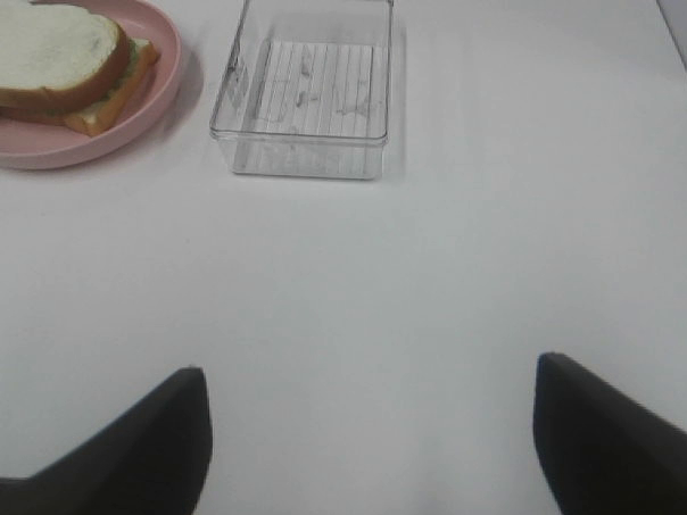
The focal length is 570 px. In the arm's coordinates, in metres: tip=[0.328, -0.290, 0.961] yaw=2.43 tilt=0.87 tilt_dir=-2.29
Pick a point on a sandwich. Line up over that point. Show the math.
Sandwich: pixel (72, 67)
Where the gripper would land: (351, 506)
Offset right in the picture ≈ -0.217 m
Offset up in the picture ≈ 0.312 m
Picture right, in the arm's axes = (cos(yaw), sin(yaw)) = (cos(2.43), sin(2.43)) = (-0.757, 0.653)
Picture up, in the arm's axes = (-sin(yaw), cos(yaw)) = (-0.653, -0.757)
Move = offset right × picture right + offset up × picture up = -0.217 × (-0.757, 0.653) + 0.312 × (-0.653, -0.757) = (-0.039, -0.378) m
Target = tip + move = (0.328, -0.290) + (-0.039, -0.378) = (0.289, -0.668) m
Length of the move = √((-0.039)² + (-0.378)²) = 0.380 m
Already lined up (within 0.02 m)? 0.380 ≥ 0.02, so no
